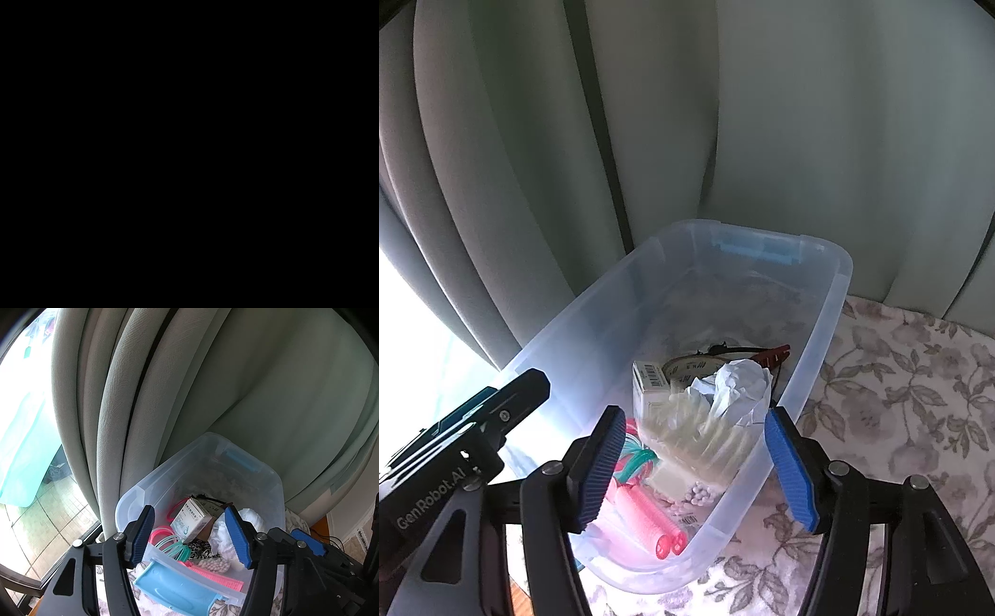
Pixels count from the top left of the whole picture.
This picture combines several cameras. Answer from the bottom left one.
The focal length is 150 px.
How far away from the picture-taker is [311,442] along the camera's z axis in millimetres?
308

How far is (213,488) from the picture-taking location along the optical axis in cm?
43.7

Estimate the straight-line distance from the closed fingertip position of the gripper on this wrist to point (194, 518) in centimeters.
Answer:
11.1

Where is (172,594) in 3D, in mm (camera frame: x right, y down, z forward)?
(-16, 125, 108)

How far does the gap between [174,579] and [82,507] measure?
868 mm

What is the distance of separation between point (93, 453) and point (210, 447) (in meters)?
0.241

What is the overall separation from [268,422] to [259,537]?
34.9 centimetres

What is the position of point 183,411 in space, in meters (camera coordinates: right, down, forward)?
(-0.013, -0.151, 0.352)

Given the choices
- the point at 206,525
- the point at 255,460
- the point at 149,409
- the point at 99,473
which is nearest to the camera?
the point at 149,409

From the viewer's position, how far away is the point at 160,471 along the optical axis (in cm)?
18.8

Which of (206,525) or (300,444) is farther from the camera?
(300,444)

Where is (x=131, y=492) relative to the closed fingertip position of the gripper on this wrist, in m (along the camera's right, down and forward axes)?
(-0.062, -0.012, 0.018)

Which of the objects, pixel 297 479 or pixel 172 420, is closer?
pixel 172 420

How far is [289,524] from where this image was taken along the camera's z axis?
43.2cm

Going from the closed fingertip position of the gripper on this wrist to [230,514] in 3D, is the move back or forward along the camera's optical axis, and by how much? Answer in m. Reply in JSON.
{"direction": "back", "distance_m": 0.024}

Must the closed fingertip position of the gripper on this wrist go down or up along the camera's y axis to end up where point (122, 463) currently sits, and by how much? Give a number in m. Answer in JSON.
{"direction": "up", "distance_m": 0.045}

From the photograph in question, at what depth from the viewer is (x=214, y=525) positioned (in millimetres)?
200

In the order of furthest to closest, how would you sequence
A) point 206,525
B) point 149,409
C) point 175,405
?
point 175,405 → point 206,525 → point 149,409

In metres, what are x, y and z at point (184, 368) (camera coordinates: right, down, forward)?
(-0.004, -0.117, 0.136)

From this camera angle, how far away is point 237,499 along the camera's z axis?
1.439ft

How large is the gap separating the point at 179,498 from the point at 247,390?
32.7 cm

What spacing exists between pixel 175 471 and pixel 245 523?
0.517 ft

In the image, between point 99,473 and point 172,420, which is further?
point 172,420

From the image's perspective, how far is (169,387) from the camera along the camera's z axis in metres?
0.139

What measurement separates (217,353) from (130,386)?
0.837 ft

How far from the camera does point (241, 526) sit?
0.088 m

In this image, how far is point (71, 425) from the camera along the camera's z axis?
0.510 ft
